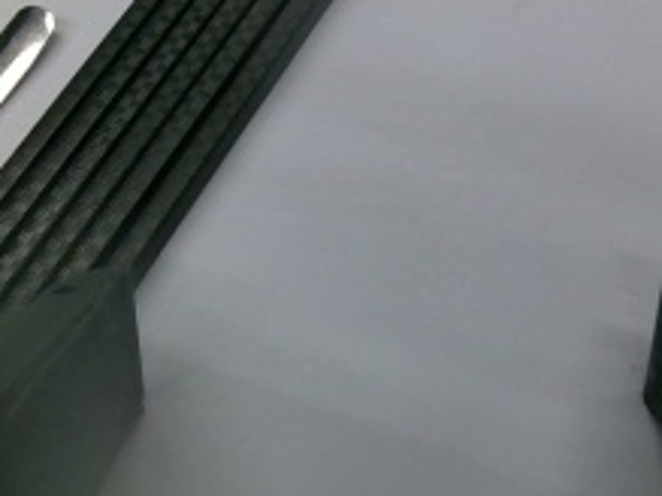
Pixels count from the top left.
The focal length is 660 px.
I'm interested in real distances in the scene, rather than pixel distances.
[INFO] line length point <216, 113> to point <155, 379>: 2.0 inches
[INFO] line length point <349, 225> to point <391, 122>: 1.0 inches
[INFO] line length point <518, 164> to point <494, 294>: 1.1 inches
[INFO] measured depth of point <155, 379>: 4.1 inches
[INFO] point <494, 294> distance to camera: 4.3 inches
